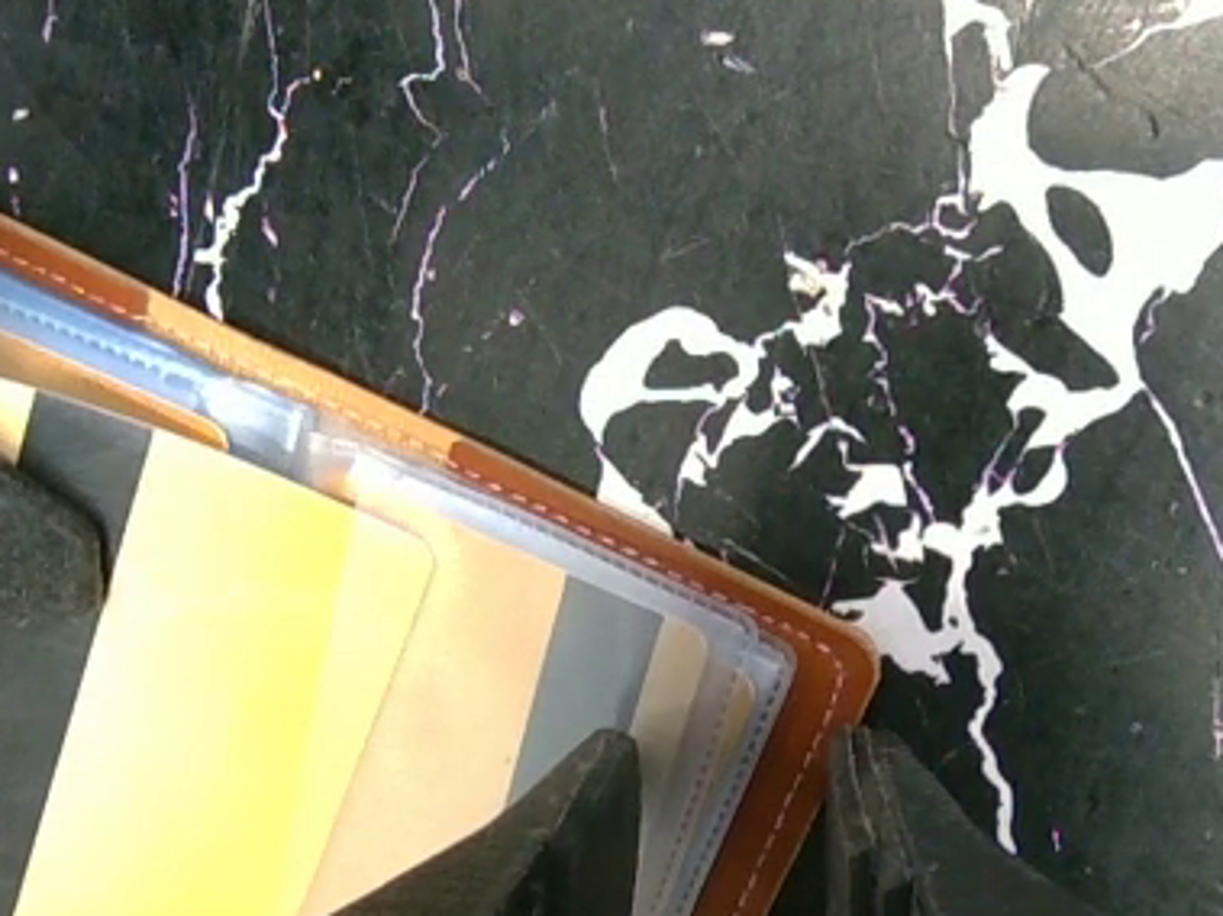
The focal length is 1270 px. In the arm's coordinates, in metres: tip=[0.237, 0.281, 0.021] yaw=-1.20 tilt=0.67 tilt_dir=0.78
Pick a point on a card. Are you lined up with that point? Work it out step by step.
Card: pixel (111, 788)
Where the gripper would land if lowered straight down: (734, 746)
Error right in the picture ~ -0.086 m
Error up in the picture ~ -0.014 m
Picture right, in the arm's axes = (cos(yaw), sin(yaw)) = (cos(-1.20), sin(-1.20)) = (0.362, -0.932)
Picture up, in the arm's axes = (-sin(yaw), cos(yaw)) = (0.932, 0.362)
Move = error right * picture right + error up * picture up = -0.086 * (0.362, -0.932) + (-0.014) * (0.932, 0.362) = (-0.044, 0.075) m
Goal = tip + move = (0.237, 0.281) + (-0.044, 0.075) = (0.193, 0.356) m
Length of the move = sqrt((-0.044)**2 + 0.075**2) = 0.087 m
Lined up (within 0.02 m)? 0.087 >= 0.02, so no
